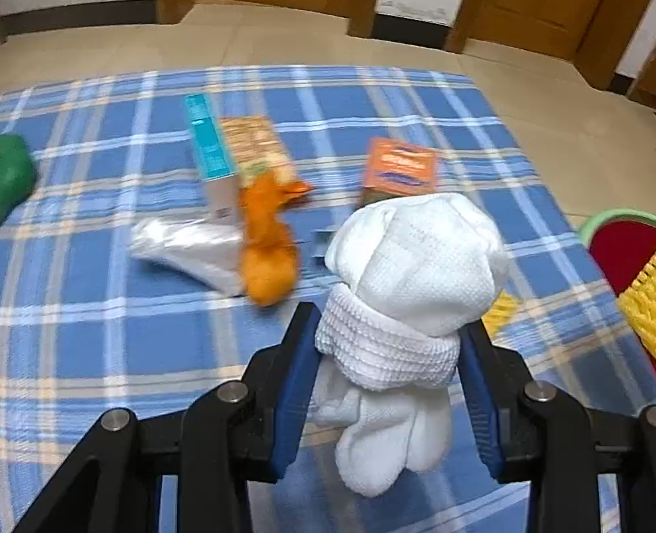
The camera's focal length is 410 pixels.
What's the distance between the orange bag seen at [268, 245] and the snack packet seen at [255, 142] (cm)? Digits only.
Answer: 10.4
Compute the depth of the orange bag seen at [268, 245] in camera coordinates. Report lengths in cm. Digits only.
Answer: 21.4
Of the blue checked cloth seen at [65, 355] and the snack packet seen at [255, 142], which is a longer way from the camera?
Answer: snack packet
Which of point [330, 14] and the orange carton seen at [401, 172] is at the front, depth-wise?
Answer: orange carton seen at [401, 172]
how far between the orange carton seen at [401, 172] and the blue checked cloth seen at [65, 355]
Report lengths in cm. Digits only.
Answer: 23.4
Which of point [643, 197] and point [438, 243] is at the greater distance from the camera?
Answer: point [643, 197]
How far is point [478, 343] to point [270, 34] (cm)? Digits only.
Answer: 177.8
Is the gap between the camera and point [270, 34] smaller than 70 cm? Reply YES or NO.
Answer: NO
